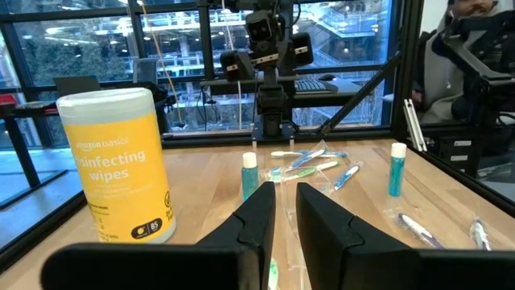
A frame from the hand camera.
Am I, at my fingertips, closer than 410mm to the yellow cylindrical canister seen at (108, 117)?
yes
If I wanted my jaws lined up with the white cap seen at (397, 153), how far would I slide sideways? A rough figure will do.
right 223mm
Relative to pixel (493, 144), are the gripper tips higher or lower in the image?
lower
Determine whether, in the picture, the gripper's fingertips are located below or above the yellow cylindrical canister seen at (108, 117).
below
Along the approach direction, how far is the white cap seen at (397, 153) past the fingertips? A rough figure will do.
315mm
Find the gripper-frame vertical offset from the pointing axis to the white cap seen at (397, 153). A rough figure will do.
down 104mm
